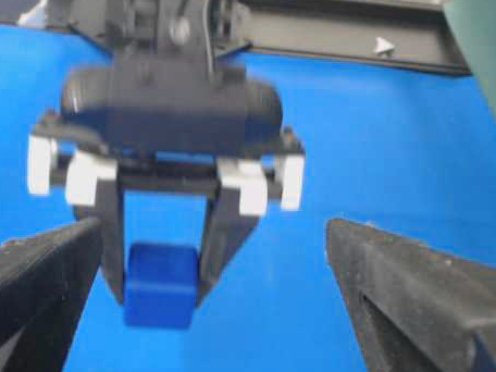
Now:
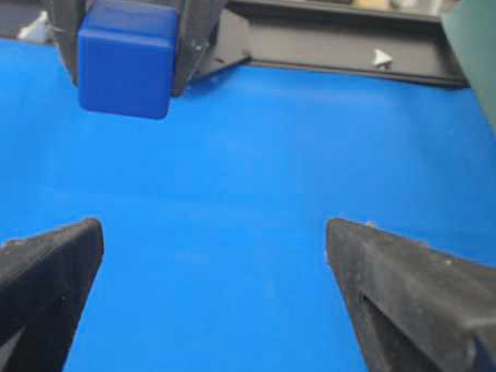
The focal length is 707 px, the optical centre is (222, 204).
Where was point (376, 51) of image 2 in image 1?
[378, 39]
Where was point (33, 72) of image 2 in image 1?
[33, 58]
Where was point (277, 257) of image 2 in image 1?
[278, 243]
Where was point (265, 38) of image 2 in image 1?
[267, 26]
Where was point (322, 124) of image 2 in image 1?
[323, 111]
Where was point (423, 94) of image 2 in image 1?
[425, 82]
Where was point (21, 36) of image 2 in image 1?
[20, 22]
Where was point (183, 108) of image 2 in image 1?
hidden
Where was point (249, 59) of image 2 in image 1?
[250, 46]
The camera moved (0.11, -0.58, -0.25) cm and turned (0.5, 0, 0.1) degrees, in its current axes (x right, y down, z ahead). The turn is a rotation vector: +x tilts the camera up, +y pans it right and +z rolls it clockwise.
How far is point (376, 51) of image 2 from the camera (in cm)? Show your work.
Match in image 1: (378, 39)
Lens distortion: small
Without the rotation = (378, 39) rotated by (-0.5, 0, -0.1) degrees = (377, 45)
Parallax in y = 45 - 51 = -6 px, too small to triangulate
Estimated depth ~ 83.9 cm
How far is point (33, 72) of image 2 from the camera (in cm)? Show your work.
Match in image 1: (33, 58)
Lens distortion: small
Without the rotation = (33, 58) rotated by (-0.5, 0, -0.1) degrees = (33, 65)
Parallax in y = 65 - 72 = -7 px, too small to triangulate
Estimated depth ~ 70.9 cm
